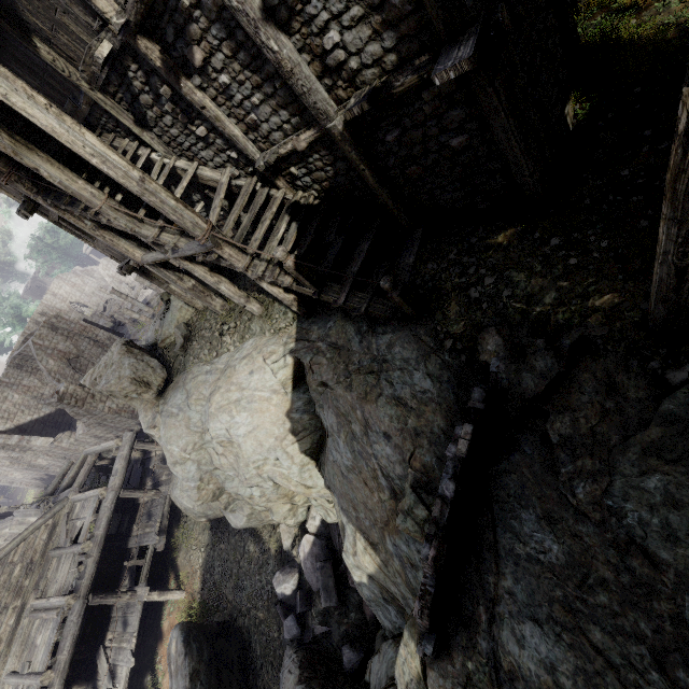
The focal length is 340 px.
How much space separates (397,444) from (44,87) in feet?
37.3

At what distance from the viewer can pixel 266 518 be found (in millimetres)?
12914

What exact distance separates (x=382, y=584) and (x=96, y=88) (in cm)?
1174

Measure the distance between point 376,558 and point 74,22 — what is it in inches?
438

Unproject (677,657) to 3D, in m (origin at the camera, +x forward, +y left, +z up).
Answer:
(3.21, -3.10, -2.91)

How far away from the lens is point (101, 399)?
21984mm

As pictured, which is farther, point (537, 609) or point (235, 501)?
point (235, 501)

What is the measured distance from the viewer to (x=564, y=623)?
12.3 feet

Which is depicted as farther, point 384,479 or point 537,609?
point 384,479

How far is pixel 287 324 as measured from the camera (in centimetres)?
958

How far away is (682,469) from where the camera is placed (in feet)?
11.9

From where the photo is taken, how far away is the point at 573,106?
6266mm

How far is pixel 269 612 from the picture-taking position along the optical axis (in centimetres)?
1273

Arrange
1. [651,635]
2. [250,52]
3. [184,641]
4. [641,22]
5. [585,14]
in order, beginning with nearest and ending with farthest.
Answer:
[651,635] < [250,52] < [641,22] < [585,14] < [184,641]

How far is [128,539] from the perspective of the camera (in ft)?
57.0

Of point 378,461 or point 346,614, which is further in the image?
point 346,614

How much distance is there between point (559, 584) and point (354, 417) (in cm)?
397

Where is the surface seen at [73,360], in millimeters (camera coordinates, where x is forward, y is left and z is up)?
(30562, 24020, -1385)

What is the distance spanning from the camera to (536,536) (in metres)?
4.21

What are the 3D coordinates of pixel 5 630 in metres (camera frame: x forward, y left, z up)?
(13.68, 13.44, -11.35)

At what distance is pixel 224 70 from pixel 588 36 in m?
6.58

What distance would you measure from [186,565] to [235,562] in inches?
162

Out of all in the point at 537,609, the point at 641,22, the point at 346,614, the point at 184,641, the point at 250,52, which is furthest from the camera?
the point at 184,641
